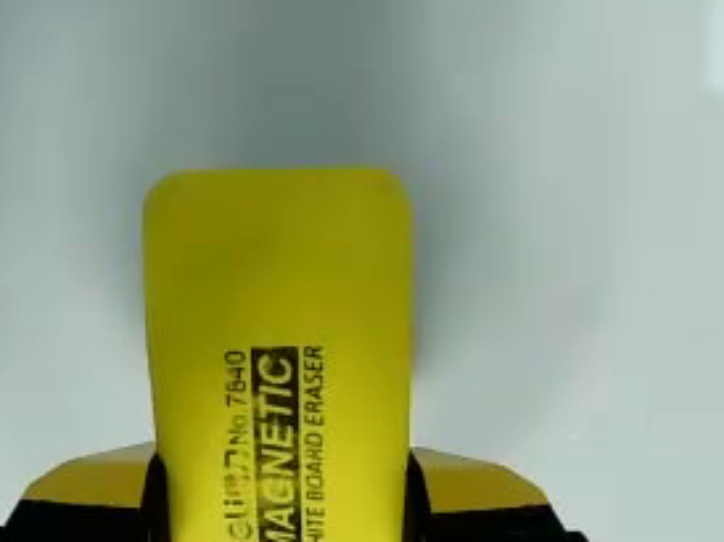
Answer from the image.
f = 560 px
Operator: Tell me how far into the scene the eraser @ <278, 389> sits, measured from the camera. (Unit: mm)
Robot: 92 millimetres
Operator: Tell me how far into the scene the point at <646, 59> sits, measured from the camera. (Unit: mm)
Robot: 161 millimetres
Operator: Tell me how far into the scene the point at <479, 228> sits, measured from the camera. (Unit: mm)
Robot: 159 millimetres
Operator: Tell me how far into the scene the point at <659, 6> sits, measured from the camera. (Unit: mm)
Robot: 160 millimetres
